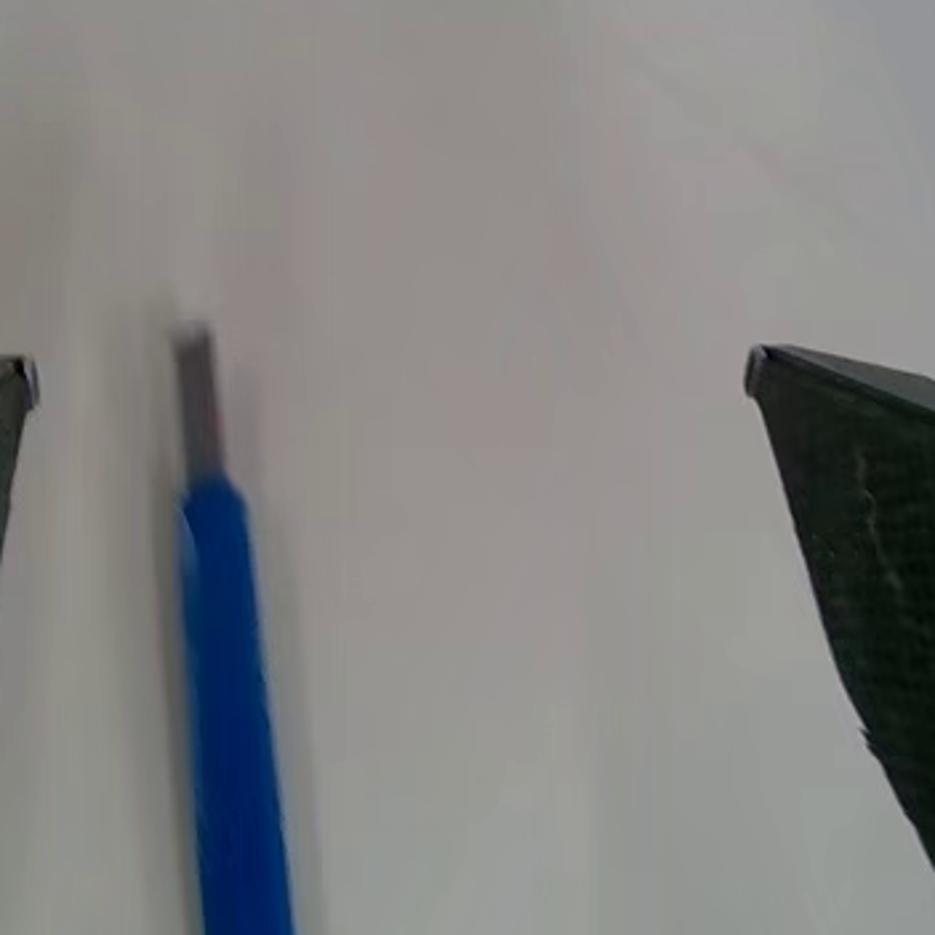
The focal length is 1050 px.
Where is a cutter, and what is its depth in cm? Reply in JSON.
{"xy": [225, 691], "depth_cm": 16.9}
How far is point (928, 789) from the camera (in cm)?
7.3
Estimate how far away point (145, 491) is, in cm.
18.3
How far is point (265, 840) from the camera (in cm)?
16.0
